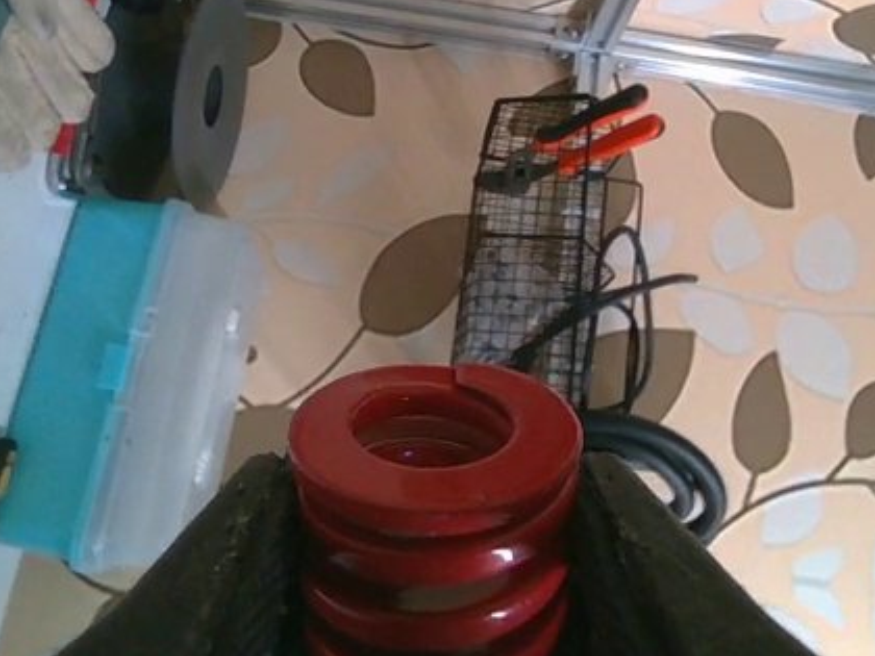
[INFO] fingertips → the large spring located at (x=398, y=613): 0.7 inches
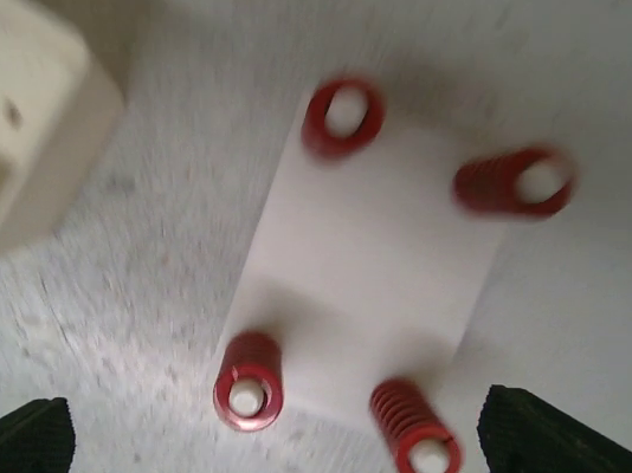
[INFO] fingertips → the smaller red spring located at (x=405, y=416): 4.9 inches
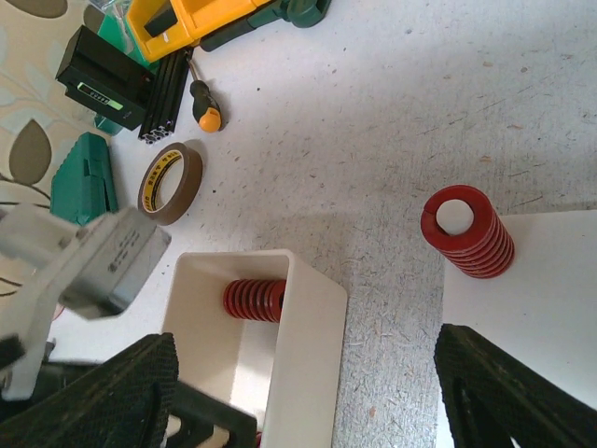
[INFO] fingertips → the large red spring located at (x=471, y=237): 3.6 inches
